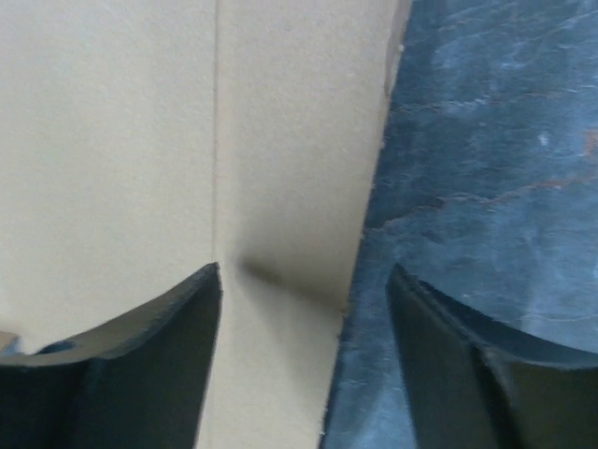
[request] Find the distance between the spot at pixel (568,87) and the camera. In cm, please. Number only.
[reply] 17.3
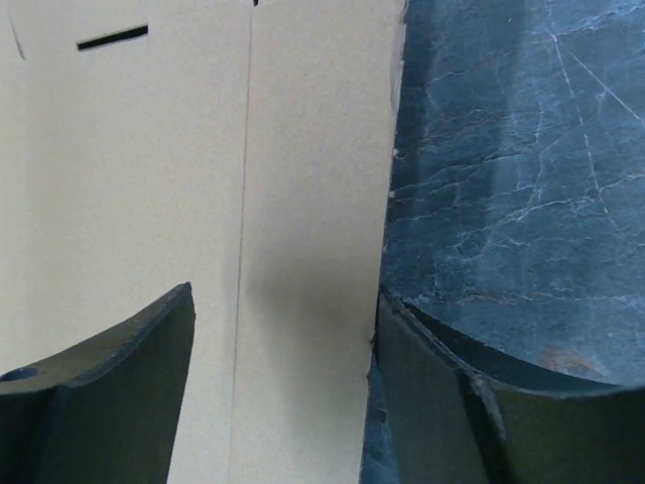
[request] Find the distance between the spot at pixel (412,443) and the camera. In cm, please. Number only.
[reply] 10.4
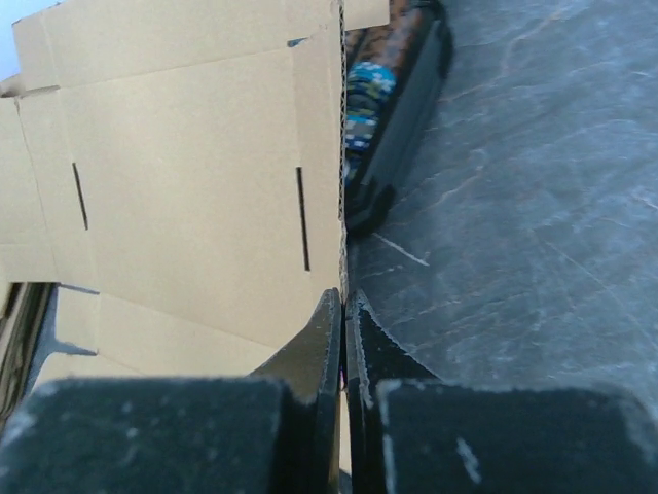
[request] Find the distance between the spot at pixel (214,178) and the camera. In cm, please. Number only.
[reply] 28.9
